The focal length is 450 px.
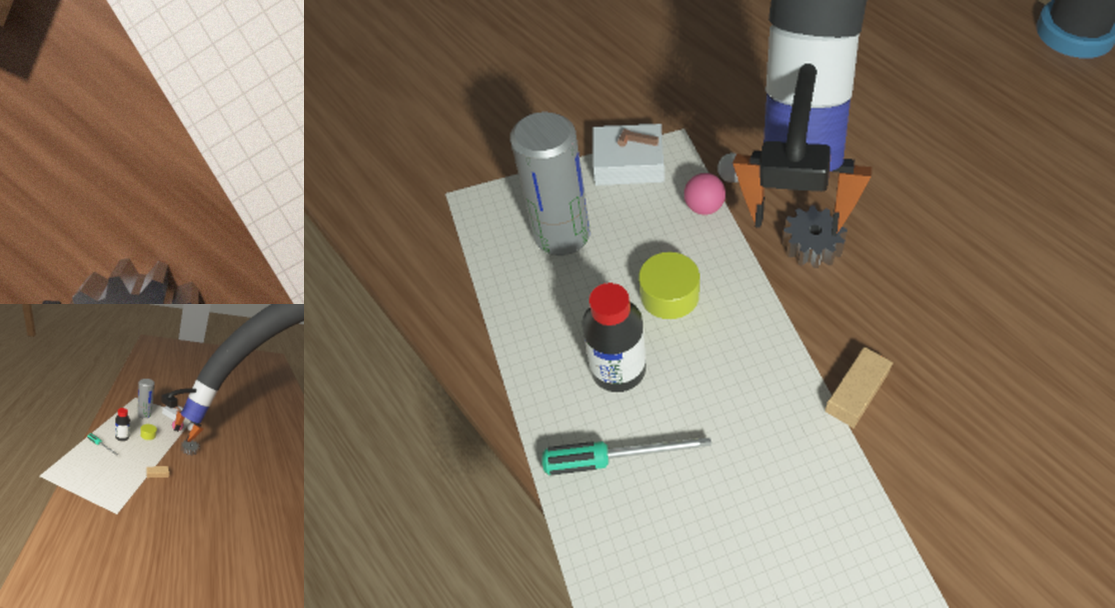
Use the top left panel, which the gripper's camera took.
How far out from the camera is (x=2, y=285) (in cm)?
18.4

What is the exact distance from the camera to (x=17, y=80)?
177mm

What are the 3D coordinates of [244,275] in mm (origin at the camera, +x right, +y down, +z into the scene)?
(35, 47, 172)

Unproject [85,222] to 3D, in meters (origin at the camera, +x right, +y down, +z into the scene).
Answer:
(-0.026, 0.028, 0.178)

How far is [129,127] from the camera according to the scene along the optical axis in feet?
0.57

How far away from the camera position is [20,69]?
17.6 cm

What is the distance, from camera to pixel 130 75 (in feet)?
0.56

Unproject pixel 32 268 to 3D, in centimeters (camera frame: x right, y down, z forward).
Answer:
(-4.8, 4.7, 18.2)

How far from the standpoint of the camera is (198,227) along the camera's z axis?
0.17 meters

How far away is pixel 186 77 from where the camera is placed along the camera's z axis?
16.9cm

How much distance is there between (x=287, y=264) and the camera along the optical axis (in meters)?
0.17

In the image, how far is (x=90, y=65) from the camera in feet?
0.57
